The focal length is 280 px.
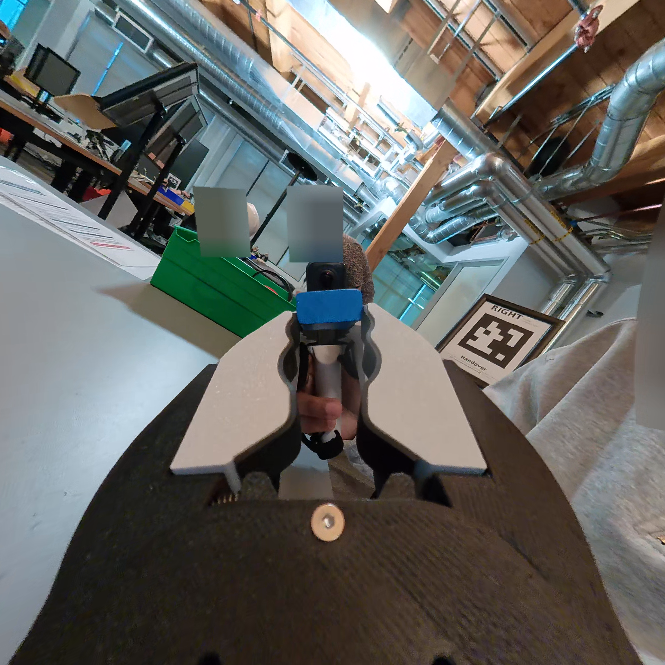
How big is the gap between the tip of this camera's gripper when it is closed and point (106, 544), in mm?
112

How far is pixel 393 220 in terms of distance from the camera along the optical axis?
2930mm

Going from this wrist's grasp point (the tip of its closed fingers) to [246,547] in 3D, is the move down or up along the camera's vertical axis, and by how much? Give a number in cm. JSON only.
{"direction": "down", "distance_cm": 4.6}

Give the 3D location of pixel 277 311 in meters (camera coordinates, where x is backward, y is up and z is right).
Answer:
(-0.492, 0.037, -0.096)

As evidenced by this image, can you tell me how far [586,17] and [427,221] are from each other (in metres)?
2.60

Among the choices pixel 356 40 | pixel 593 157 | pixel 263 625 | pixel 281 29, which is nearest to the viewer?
pixel 263 625

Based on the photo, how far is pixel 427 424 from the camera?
7.2 cm

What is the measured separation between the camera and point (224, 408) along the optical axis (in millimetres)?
76

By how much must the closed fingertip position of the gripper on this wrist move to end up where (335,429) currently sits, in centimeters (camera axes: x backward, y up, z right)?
(-11.7, -10.1, 0.4)

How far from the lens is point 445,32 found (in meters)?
2.54

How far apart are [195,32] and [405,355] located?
6125 mm

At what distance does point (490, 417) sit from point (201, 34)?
605.0cm

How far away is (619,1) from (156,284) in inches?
107.26

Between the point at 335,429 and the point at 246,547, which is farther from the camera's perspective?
the point at 335,429

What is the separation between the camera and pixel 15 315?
0.695ft

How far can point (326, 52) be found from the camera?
365.4 cm

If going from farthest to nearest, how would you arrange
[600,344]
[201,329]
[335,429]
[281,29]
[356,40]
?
[281,29]
[356,40]
[201,329]
[600,344]
[335,429]

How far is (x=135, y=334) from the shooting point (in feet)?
0.97

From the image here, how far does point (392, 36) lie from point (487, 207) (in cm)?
179.4

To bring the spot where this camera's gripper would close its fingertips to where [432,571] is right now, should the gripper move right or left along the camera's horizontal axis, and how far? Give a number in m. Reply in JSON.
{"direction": "right", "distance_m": 0.017}

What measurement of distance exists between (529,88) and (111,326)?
9.355 ft

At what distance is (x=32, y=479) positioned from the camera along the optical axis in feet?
0.43

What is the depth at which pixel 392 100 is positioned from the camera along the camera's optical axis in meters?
2.45

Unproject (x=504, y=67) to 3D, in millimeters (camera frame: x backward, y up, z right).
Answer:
(-2523, 2398, 1555)

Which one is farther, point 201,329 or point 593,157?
point 593,157

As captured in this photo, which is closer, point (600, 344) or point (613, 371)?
point (613, 371)

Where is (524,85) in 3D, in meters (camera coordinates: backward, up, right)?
(-2.167, 1.922, 1.492)
